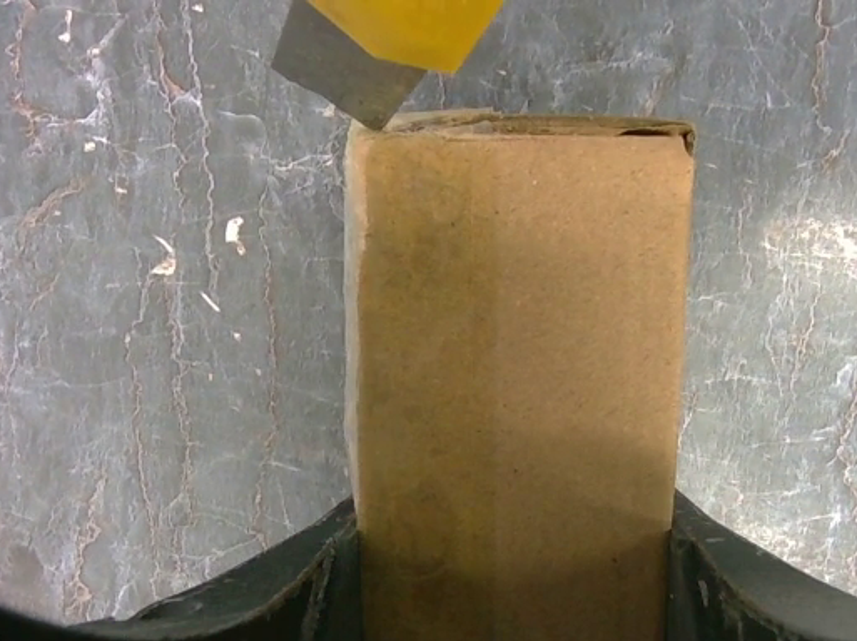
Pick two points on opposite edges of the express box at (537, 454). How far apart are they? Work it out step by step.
Actual size ≈ 5.1 cm
Edges: (349, 454), (675, 454)
Size in the image = 675 - 349 = 326 px
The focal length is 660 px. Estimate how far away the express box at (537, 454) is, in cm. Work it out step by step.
Distance from the camera = focal length × actual size / size in the image = 660 × 5.1 / 326 = 10.3 cm
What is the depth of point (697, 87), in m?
0.177
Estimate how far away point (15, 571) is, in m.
0.222
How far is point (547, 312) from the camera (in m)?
0.098
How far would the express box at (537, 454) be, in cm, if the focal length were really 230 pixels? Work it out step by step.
Distance from the camera = focal length × actual size / size in the image = 230 × 5.1 / 326 = 3.6 cm
